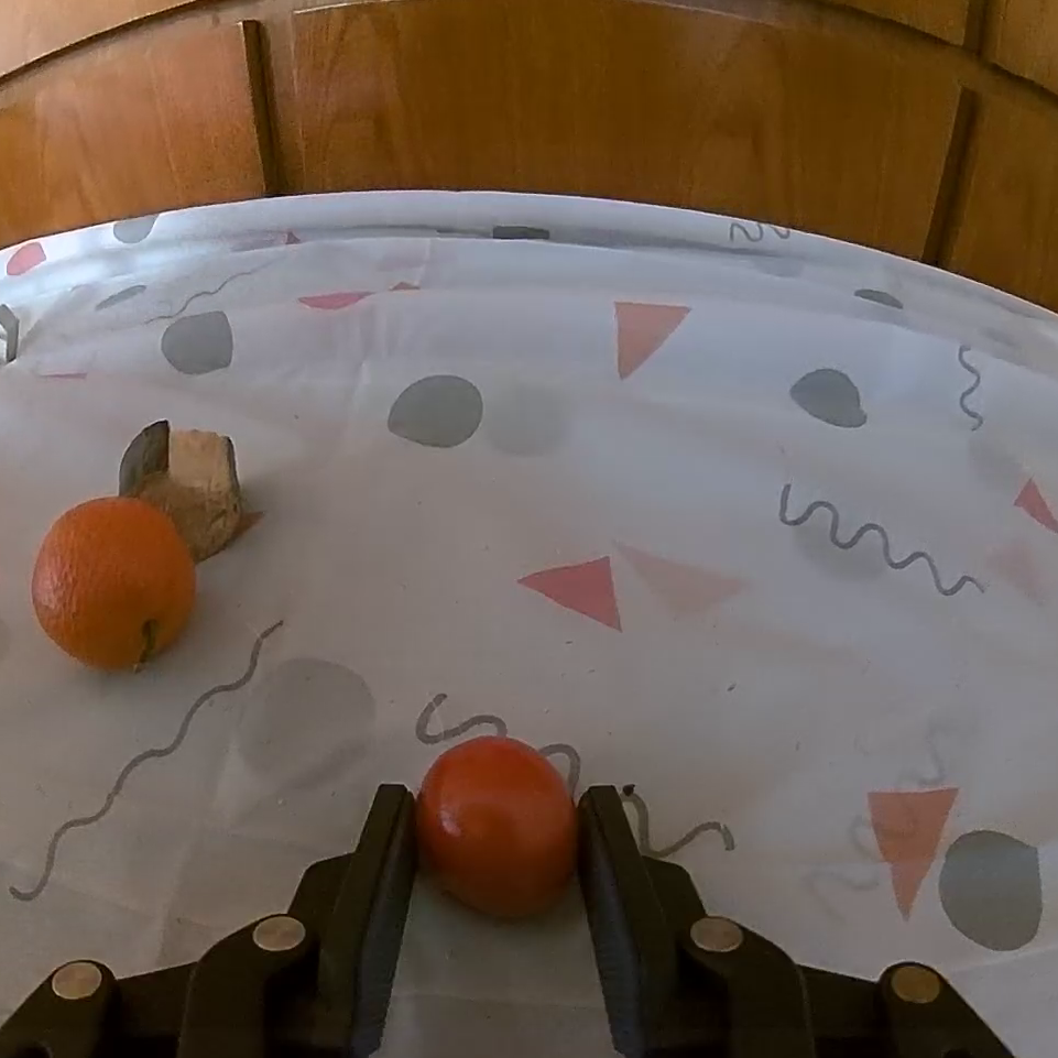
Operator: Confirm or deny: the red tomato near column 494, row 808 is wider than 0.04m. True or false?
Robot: false
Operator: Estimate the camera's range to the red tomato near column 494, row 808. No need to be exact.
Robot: 4in from the camera.
